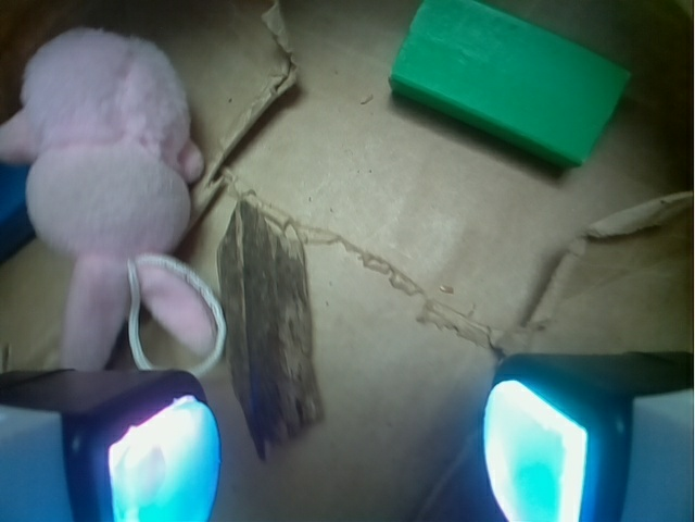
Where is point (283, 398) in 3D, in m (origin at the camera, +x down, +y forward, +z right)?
(0.036, 0.098, -0.013)

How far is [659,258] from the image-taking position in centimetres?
9.5

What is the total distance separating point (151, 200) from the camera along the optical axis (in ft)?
0.288

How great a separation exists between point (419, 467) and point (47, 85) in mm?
143

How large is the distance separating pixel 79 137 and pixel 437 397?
116mm

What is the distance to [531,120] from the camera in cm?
9.5

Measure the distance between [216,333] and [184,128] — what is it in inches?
2.28

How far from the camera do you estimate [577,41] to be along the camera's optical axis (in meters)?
0.099

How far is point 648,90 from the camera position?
0.318 ft

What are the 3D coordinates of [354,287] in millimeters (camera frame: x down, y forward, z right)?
(6, 110, 7)

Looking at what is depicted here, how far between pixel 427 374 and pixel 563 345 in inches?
1.57

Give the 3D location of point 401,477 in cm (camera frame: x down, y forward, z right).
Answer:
(6.2, 10.2, 2.1)

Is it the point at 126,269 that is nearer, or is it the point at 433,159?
the point at 126,269

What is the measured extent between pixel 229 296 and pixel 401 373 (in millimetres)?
55

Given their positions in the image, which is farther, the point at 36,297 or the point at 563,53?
the point at 36,297

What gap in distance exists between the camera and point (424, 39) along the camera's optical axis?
9.8cm

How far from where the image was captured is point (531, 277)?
0.344 feet

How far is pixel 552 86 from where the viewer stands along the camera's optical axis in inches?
3.67

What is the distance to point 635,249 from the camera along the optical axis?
0.310 feet
